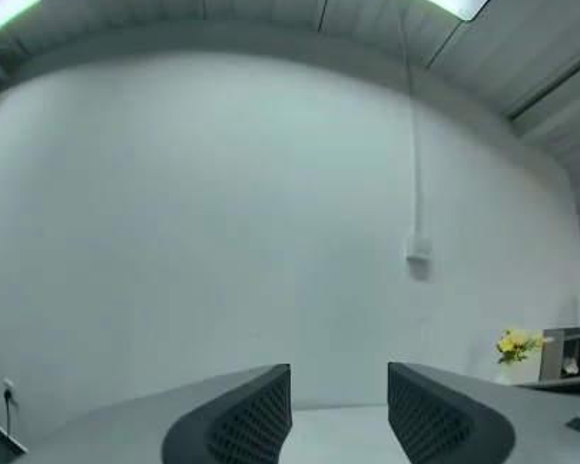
For my depth test, please say which of the point at (433, 102) and the point at (394, 277) is the farther object.
the point at (433, 102)
Work out how far the point at (398, 245) is from the camera's viewpoint. Measure in centimetres.
69 cm
Is the point at (520, 281) more than 30 cm from where the picture was taken?
yep
Range to the point at (350, 264), in centimetres?
67 cm
